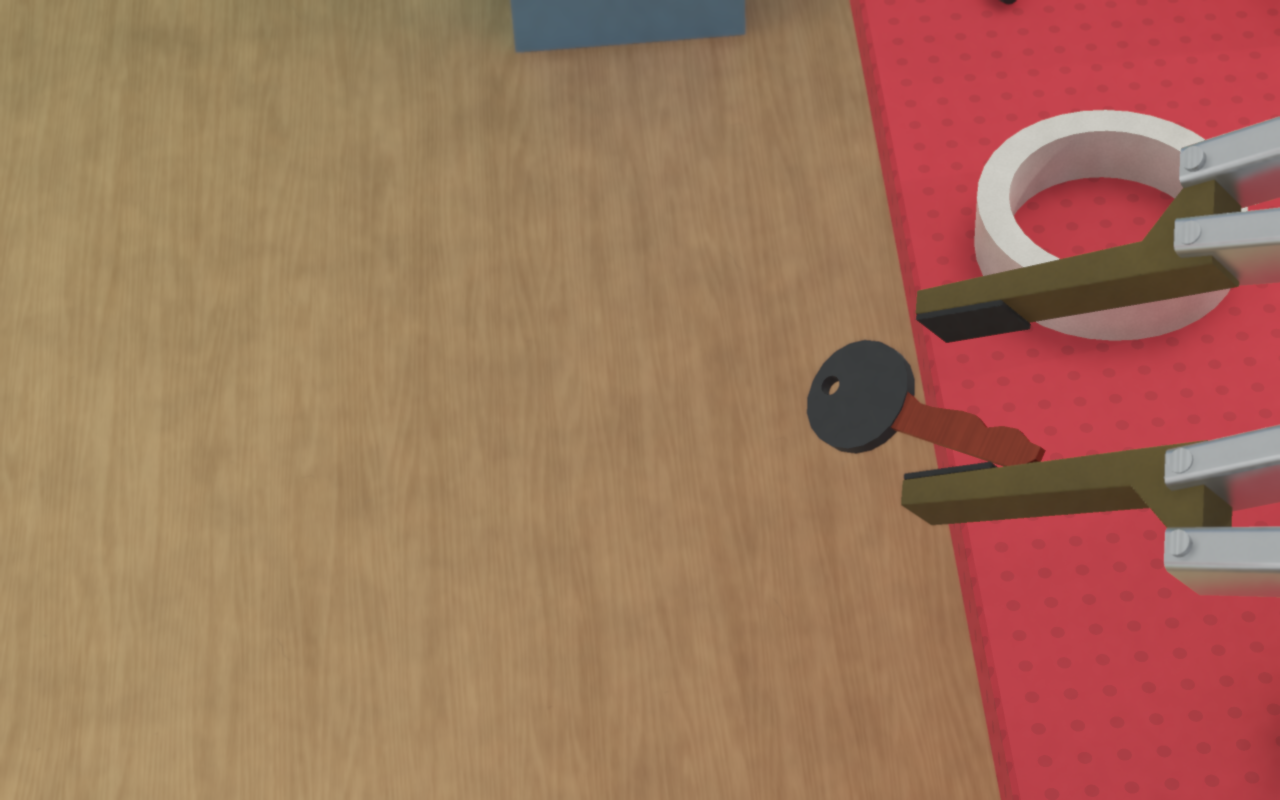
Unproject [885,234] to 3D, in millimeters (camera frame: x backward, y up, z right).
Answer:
(-2345, 138, 204)

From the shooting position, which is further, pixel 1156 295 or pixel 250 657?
pixel 250 657

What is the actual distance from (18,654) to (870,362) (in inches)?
64.20

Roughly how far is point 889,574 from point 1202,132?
3.353ft

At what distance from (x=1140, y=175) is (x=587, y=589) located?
1.068 meters

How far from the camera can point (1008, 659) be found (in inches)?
36.76

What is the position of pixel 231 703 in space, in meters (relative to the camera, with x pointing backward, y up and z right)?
(-2.043, -0.220, -0.296)

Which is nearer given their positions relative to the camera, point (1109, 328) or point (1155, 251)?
point (1155, 251)

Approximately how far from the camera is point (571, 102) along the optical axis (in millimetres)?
2474

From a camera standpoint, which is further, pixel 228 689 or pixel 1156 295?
pixel 228 689

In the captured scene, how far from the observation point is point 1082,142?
3.528 ft

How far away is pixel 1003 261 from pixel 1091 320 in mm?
39

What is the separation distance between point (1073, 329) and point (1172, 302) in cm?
3.7

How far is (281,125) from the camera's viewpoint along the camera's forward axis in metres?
2.470

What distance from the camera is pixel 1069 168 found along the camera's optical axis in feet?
3.557

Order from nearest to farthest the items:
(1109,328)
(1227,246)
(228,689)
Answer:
(1227,246)
(1109,328)
(228,689)

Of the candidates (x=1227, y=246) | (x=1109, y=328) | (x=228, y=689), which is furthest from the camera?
(x=228, y=689)

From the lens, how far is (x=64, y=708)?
80.57 inches

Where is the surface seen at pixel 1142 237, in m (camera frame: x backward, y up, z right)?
(-1.066, 0.061, 0.190)

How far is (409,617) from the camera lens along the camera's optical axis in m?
2.090

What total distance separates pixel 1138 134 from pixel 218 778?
1.112m

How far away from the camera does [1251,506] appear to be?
494 mm

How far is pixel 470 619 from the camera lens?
2.086 m
